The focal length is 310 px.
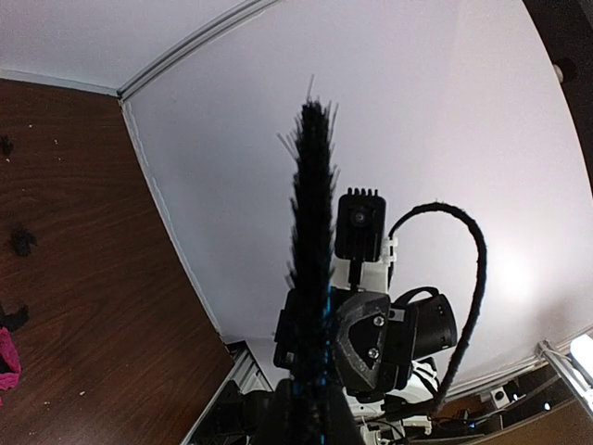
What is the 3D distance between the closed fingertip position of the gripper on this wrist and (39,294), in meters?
0.43

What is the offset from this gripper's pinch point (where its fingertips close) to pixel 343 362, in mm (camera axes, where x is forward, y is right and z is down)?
(57, 19, 14)

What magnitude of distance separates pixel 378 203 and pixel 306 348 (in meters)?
0.17

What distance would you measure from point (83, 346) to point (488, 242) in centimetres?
76.9

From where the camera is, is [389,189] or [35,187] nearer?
[35,187]

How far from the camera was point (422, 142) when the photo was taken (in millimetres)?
576

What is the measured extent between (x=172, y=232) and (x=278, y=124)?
345mm

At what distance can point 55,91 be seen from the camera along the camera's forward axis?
42.7cm

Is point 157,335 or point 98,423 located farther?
point 157,335

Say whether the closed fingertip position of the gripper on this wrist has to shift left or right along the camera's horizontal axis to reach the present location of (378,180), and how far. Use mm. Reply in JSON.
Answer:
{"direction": "right", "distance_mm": 147}

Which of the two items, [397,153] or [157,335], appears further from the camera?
[397,153]

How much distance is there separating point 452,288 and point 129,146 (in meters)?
0.79

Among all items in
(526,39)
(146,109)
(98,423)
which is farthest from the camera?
(146,109)

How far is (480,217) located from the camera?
0.58m

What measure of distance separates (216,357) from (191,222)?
12.42 inches

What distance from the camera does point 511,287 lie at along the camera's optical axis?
59.9 centimetres

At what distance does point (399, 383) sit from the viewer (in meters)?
0.20

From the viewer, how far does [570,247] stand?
549mm

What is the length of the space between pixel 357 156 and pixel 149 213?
0.45 m

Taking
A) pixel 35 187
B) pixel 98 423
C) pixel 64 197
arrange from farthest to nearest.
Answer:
pixel 64 197 > pixel 35 187 > pixel 98 423

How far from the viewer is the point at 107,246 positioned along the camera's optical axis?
18.69 inches

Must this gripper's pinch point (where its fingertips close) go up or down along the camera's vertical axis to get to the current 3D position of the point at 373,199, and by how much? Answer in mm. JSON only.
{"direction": "up", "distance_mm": 77}

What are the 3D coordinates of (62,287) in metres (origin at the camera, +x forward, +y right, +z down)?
(0.360, -0.356, 0.082)

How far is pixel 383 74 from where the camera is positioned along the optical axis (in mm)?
560

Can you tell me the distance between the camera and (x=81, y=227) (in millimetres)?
430

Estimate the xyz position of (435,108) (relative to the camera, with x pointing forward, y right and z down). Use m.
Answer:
(0.557, 0.262, -0.246)

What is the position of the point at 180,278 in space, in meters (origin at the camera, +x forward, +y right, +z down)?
(0.636, -0.269, 0.101)
